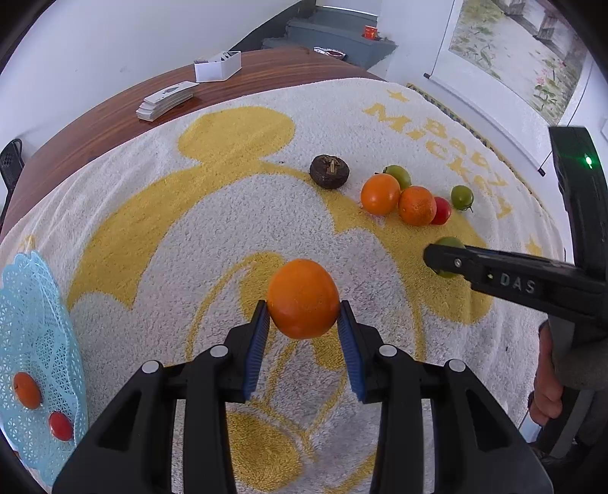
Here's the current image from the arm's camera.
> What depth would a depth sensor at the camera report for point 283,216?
about 0.202 metres
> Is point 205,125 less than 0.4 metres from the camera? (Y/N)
Y
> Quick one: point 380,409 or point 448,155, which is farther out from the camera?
point 448,155
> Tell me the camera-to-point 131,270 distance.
about 0.163 metres
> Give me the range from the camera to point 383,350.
about 0.077 metres
